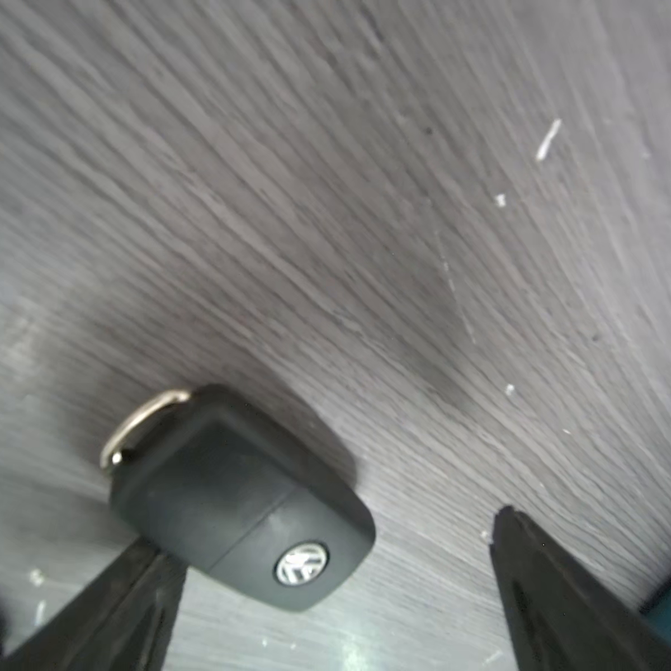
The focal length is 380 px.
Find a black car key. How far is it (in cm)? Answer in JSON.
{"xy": [220, 490], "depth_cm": 7.7}
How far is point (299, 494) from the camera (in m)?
0.083
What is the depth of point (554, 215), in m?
0.101
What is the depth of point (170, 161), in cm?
6.8
